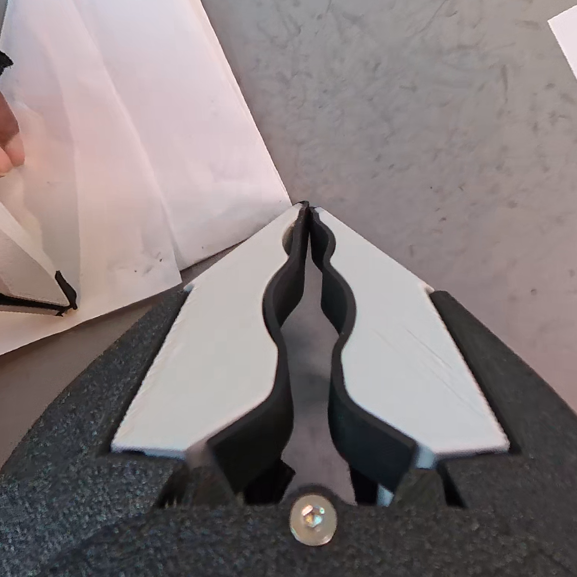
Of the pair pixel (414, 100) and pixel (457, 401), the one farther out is pixel (414, 100).
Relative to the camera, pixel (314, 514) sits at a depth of 6cm.
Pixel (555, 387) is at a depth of 14cm.
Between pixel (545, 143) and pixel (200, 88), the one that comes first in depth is pixel (545, 143).
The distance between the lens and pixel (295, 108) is 15cm.
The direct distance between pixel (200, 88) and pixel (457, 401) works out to 14cm.
